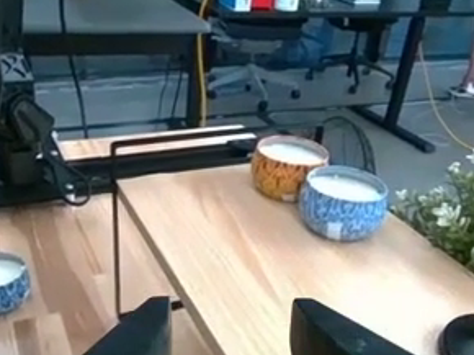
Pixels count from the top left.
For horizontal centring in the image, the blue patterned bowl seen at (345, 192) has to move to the left.
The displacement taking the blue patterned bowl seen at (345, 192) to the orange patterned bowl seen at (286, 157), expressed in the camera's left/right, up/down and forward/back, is 0.035 m to the left, 0.030 m up and 0.038 m forward.
